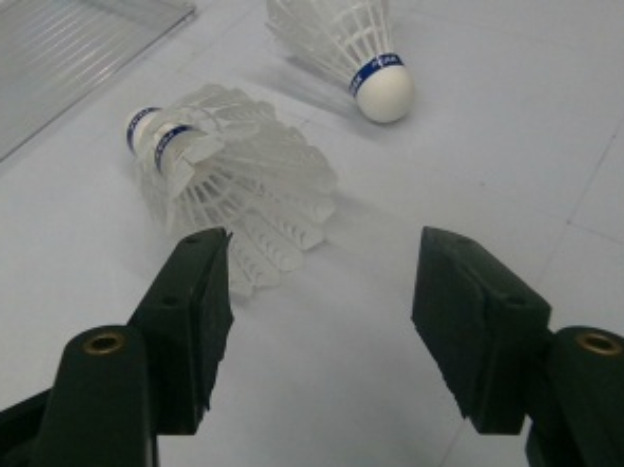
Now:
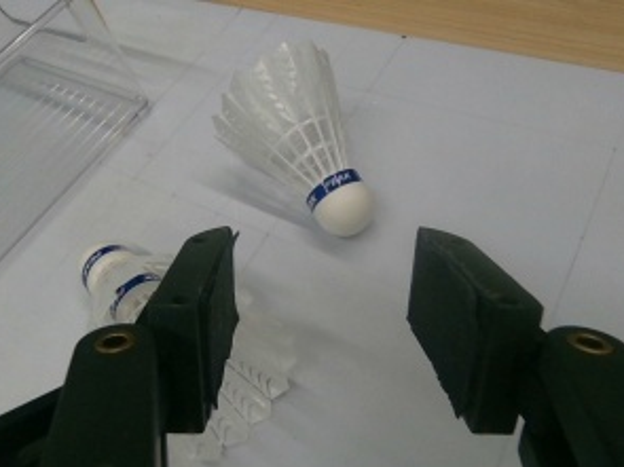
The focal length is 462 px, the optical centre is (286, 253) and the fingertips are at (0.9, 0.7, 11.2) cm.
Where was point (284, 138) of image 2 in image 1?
[336, 19]
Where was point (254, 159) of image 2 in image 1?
[302, 44]
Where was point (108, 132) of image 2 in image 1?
[153, 32]
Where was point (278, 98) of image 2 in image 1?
out of view
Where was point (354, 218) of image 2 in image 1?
[394, 105]
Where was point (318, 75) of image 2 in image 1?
out of view
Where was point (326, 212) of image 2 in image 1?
[368, 95]
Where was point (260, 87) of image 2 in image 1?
out of view
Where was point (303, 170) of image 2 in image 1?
[351, 51]
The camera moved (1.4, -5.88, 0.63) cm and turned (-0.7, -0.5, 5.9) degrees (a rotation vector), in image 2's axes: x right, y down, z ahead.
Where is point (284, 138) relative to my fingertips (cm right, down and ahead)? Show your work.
Match in image 1: (336, 19)
Lens distortion: small
With the camera's turn undone = (336, 19) rotated by (0.7, 0.5, -5.9) degrees = (316, 8)
Disparity in y = 8 - 138 = -130 px
Pixels from centre = 8 - 253 = -245 px
Depth = (focal length × move down - pixels from centre × move ahead) / disparity = (462 × (-5.88) - (-245) × 0.63) / (-130) = (-2716.56 - (-154.35)) / (-130) = -2562.21 / (-130) = 19.7 cm
Right of the camera = (x - centre x) × depth / focal length = (284 - 286) × 19.7 / 462 = -0.1 cm
Down from the camera = (y - centre y) × depth / focal length = (138 - 253) × 19.7 / 462 = -4.9 cm
From the fingertips = (right, down, depth) - fingertips = (-0.1, -4.9, 19.7) - (0.9, 0.7, 11.2) = (-1.0, -5.6, 8.5) cm
If I closed now, would that point be between the fingertips? no
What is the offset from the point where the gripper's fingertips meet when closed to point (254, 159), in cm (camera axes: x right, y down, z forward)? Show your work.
Match in image 1: (302, 44)
Lens distortion: small
With the camera's turn undone = (302, 44) rotated by (0.7, 0.5, -5.9) degrees = (284, 36)
Disparity in y = 36 - 159 = -123 px
Pixels from centre = 36 - 253 = -217 px
Depth = (focal length × move down - pixels from centre × move ahead) / disparity = (462 × (-5.88) - (-217) × 0.63) / (-123) = (-2716.56 - (-136.71)) / (-123) = -2579.85 / (-123) = 21.0 cm
Right of the camera = (x - centre x) × depth / focal length = (254 - 286) × 21.0 / 462 = -1.5 cm
Down from the camera = (y - centre y) × depth / focal length = (159 - 253) × 21.0 / 462 = -4.3 cm
From the fingertips = (right, down, depth) - fingertips = (-1.5, -4.3, 21.0) - (0.9, 0.7, 11.2) = (-2.4, -5.0, 9.8) cm
If I closed now, would that point be between the fingertips? no
